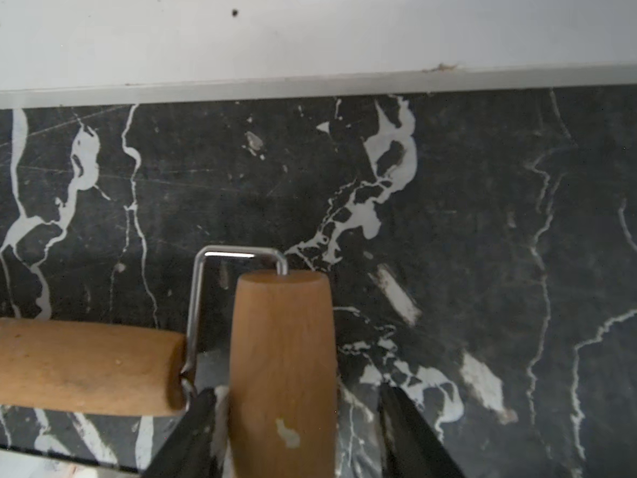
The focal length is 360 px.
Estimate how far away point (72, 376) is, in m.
0.109
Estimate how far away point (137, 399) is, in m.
0.106
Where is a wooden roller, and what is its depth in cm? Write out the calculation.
Pixel: (288, 431)
Endpoints: (229, 394), (336, 394)
Apparent size = 336 - 229 = 107 px
Actual size ≈ 2.7 cm
Depth = focal length · actual size / apparent size = 360 · 2.7 / 107 = 9.1 cm
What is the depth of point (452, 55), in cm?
10.5
